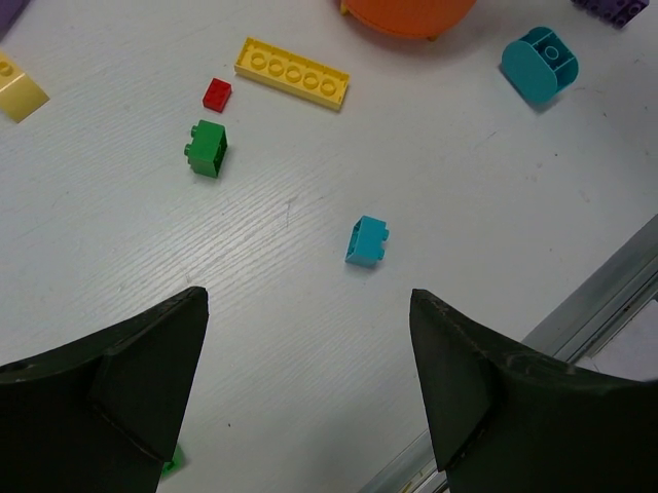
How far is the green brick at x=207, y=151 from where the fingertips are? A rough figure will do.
About 19 centimeters straight-line.
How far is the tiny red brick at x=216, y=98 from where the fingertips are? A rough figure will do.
About 25 centimeters straight-line.
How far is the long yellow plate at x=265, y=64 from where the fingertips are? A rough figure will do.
About 27 centimeters straight-line.
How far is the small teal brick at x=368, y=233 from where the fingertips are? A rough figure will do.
About 16 centimeters straight-line.
